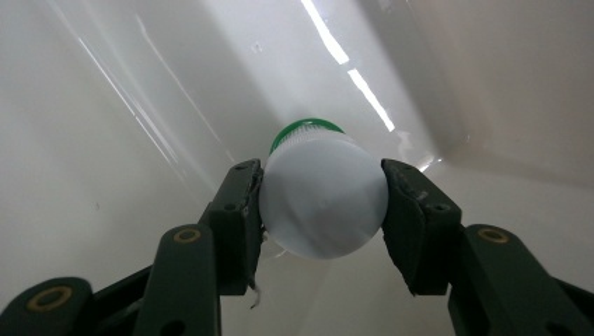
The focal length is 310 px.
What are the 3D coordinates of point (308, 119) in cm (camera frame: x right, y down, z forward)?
(0.6, -2.5, 15.6)

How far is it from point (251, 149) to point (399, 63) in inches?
3.53

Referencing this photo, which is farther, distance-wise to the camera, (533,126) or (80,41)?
(80,41)

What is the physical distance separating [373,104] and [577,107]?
81 mm

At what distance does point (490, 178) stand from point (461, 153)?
2.8cm

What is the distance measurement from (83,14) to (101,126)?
2.31 inches

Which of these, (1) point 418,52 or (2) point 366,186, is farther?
(1) point 418,52

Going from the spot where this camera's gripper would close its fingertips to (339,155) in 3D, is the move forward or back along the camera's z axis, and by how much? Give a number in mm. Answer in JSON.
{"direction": "back", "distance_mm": 24}

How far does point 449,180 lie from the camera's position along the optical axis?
0.157 meters

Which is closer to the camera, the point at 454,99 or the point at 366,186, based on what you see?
the point at 366,186

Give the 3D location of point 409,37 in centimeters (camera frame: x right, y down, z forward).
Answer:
(5.7, -6.6, 15.3)

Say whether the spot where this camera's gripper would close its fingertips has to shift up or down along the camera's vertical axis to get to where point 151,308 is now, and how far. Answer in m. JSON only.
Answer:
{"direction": "down", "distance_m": 0.017}

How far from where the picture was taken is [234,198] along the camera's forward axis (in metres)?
0.079

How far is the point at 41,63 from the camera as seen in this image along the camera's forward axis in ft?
0.435

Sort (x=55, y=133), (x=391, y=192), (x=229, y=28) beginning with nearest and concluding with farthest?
(x=391, y=192), (x=55, y=133), (x=229, y=28)

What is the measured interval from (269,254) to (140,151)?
92 millimetres

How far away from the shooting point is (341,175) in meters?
0.090

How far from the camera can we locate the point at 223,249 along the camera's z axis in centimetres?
7.4

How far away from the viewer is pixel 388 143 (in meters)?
0.166

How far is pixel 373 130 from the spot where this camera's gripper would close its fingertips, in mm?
67

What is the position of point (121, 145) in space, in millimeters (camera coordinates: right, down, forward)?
(-86, -11, 148)

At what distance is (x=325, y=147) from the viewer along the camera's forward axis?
89 mm

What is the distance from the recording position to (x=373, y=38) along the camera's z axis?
6.05 inches

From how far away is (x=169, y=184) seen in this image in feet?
0.537

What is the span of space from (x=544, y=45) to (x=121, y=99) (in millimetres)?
193

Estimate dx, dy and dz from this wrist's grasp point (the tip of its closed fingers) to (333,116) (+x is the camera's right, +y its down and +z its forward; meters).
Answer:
(0.011, -0.034, 0.050)

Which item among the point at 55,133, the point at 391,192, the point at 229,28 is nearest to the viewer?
the point at 391,192
